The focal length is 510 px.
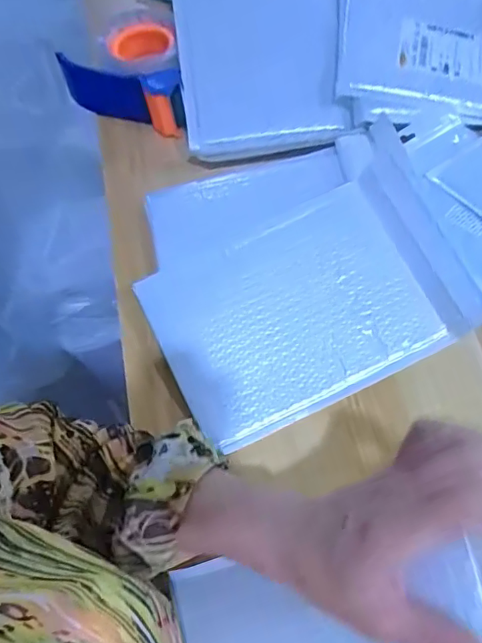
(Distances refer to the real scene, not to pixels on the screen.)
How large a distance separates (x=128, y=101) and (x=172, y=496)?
17.83 inches

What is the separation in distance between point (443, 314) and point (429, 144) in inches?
7.90

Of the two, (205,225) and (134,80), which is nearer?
(205,225)

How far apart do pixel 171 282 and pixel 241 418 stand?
5.43 inches

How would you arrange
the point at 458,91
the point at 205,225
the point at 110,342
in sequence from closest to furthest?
the point at 205,225
the point at 458,91
the point at 110,342

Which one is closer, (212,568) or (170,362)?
(212,568)

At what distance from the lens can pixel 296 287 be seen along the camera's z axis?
1.509 feet

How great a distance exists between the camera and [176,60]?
59.2cm

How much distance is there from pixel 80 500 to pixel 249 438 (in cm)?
13.9

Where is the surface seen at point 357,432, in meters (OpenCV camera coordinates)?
(0.097, 0.093, 0.408)

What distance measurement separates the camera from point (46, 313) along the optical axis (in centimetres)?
93.0

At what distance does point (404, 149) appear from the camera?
53.3 centimetres

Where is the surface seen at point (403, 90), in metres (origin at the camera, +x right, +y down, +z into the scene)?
(0.169, -0.234, 0.553)

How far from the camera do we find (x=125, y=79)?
58.2cm

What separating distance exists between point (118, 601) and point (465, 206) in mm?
443

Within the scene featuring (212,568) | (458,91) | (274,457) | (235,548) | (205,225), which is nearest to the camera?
(235,548)

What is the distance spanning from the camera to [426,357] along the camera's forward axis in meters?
0.42

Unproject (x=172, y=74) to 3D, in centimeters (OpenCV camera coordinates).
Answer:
(-6.5, -24.6, 57.9)

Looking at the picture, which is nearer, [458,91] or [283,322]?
[283,322]

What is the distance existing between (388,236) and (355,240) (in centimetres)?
3.0

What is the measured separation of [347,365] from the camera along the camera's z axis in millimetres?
429

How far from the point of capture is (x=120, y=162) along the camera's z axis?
1.947 feet

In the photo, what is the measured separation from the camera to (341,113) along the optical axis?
565 mm
